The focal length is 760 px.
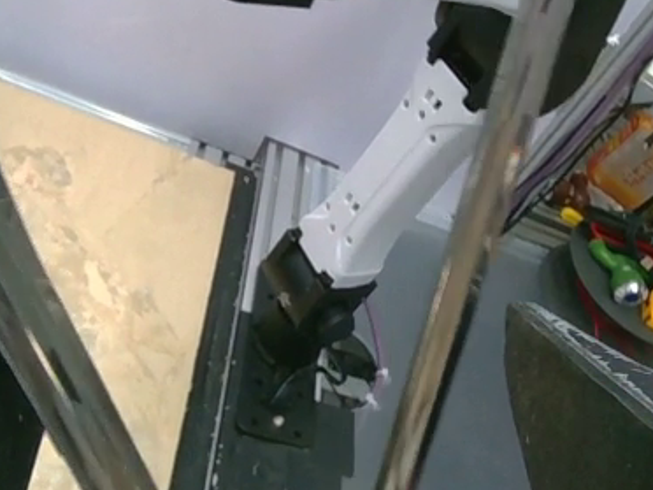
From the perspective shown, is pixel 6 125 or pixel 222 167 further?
pixel 222 167

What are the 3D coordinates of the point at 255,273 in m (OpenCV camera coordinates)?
(-0.074, 0.028, 0.783)

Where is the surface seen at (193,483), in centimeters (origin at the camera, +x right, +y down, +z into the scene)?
(-10.6, 19.0, 61.7)

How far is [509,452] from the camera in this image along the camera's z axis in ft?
2.541

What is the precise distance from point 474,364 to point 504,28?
455 millimetres

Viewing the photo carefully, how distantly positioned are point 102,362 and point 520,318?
56.4 centimetres

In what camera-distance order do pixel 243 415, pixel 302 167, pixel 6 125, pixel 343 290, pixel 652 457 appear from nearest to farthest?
pixel 652 457 < pixel 343 290 < pixel 243 415 < pixel 6 125 < pixel 302 167

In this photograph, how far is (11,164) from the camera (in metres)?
0.740

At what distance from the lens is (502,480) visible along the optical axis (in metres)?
0.748

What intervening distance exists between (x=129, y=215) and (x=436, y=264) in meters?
0.373

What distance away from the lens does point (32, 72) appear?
0.879 metres

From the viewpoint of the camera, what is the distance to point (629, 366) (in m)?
0.110

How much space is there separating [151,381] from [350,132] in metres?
0.406

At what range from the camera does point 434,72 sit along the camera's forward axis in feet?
1.676

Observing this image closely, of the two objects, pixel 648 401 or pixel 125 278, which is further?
pixel 125 278

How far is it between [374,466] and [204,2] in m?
0.504

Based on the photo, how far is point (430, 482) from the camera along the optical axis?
70.9 cm

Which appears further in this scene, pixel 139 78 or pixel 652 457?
pixel 139 78

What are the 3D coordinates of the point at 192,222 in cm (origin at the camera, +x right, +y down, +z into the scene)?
(-14.2, -2.5, 79.8)

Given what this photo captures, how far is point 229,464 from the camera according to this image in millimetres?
637

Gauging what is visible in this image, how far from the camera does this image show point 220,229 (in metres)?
0.811

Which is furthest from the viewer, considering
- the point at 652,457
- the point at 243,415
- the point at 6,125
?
the point at 6,125

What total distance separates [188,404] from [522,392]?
0.558m
